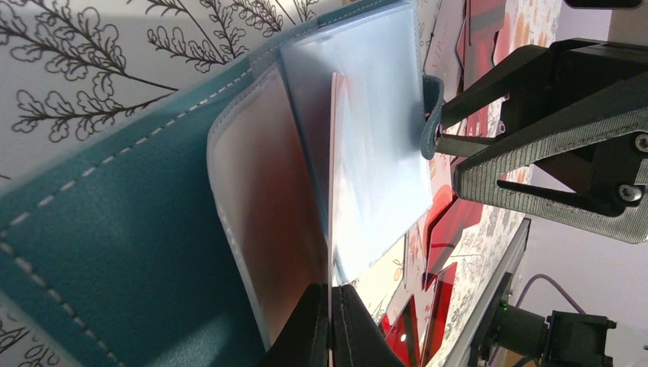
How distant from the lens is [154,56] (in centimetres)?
7.1

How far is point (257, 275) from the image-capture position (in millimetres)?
100

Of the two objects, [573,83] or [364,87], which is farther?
[573,83]

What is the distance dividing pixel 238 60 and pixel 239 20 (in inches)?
0.40

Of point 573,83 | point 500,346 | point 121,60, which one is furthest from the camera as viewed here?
point 500,346

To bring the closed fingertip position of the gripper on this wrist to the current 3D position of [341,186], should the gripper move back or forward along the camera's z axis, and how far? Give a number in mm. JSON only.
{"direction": "forward", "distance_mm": 23}

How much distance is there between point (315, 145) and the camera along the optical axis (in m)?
0.11

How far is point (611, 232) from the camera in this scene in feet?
0.44

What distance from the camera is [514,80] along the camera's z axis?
17.1 cm

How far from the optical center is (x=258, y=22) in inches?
3.54

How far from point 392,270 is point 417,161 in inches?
2.93

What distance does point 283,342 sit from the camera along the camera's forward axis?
6.1cm

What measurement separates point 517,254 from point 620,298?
23.2 centimetres

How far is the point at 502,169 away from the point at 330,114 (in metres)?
0.07

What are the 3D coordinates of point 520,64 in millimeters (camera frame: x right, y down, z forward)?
(100, -61, 168)

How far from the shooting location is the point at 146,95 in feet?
0.23

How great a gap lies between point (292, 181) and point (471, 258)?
29.6cm

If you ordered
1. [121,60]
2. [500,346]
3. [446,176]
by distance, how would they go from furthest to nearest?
1. [500,346]
2. [446,176]
3. [121,60]

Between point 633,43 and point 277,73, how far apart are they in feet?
0.54

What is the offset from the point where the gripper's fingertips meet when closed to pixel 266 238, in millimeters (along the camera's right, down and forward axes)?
(-20, -17, 6)

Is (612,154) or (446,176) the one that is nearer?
(612,154)

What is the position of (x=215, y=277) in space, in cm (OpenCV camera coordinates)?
(-3.1, 2.7, 9.4)

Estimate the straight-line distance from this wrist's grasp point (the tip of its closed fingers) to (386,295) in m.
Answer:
0.11

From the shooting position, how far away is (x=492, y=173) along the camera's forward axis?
13.0 cm

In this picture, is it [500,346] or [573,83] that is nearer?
[573,83]

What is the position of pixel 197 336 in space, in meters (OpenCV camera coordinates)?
(-0.036, 0.044, 0.093)

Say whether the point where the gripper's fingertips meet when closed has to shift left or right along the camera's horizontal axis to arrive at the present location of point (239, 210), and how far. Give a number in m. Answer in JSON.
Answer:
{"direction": "left", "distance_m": 0.026}
